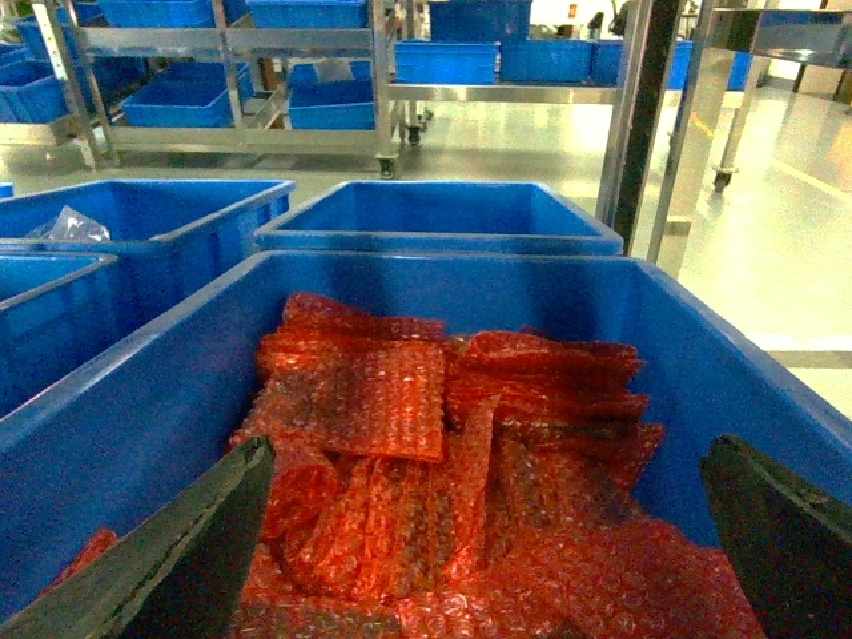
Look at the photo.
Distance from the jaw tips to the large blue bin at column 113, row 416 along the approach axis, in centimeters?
12.7 centimeters

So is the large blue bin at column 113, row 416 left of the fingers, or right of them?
left

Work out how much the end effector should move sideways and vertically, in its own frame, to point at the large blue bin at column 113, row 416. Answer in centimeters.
left by 16.9 centimeters / down by 9.7 centimeters

